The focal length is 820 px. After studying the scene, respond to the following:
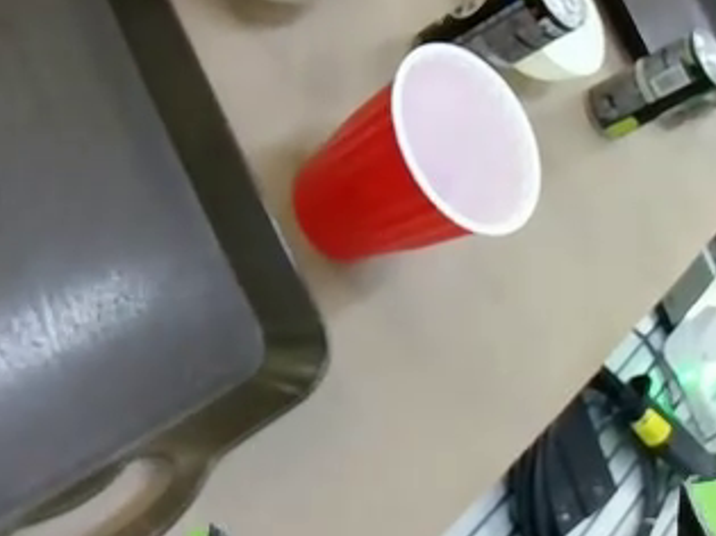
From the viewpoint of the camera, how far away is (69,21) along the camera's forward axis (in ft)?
1.238

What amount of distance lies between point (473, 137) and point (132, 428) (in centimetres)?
22.3

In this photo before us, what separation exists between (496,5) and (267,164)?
0.559 ft

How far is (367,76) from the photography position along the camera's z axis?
1.665ft

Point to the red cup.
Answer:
(419,157)

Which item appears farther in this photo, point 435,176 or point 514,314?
point 514,314

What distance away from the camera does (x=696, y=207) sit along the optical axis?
754 millimetres

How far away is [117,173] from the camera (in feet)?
1.233

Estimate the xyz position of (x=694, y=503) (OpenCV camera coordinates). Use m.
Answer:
(0.051, 0.037, 0.116)

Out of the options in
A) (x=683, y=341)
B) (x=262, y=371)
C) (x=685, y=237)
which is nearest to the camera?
(x=262, y=371)

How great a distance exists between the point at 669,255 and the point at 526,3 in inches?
12.92

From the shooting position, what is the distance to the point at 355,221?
1.332ft

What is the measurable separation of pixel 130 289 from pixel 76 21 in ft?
0.446

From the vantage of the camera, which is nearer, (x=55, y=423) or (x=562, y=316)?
(x=55, y=423)

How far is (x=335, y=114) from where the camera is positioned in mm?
481

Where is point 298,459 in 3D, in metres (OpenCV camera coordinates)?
(-0.030, 0.095, 0.400)

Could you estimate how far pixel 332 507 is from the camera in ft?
1.327

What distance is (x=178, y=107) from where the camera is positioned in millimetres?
395
